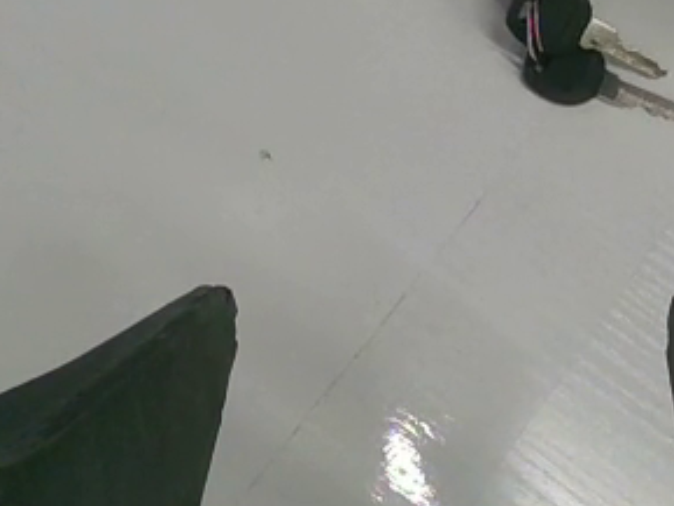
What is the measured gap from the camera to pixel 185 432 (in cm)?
13.2

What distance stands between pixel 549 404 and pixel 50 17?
178mm

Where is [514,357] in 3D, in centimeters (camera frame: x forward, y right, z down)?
(24.7, 4.9, 2.9)

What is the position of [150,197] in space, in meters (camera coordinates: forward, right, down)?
(0.257, -0.050, -0.016)

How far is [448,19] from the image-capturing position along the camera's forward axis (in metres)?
0.268

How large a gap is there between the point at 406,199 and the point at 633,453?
3.68 inches

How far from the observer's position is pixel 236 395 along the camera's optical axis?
246 mm

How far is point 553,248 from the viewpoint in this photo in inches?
9.97

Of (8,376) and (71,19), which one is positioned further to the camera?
(71,19)

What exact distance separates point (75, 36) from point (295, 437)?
0.423 ft

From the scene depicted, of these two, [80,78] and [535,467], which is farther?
[80,78]

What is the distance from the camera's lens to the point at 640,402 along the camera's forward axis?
0.800 ft

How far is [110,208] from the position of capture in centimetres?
25.7

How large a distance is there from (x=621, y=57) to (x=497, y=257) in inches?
2.90

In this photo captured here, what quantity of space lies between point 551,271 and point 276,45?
10.3 centimetres

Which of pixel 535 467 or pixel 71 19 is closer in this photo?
pixel 535 467

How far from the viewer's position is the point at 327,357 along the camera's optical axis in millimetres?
248

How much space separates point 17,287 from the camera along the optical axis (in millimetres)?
252

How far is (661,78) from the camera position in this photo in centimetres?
26.4

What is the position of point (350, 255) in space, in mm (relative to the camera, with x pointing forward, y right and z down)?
(253, 5, 0)

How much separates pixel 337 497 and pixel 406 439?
23 millimetres
